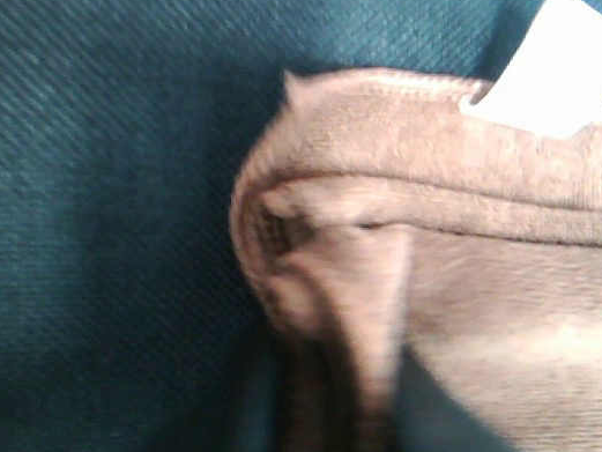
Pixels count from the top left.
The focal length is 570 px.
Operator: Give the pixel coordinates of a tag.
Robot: [558, 65]
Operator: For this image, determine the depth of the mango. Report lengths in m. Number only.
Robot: not found
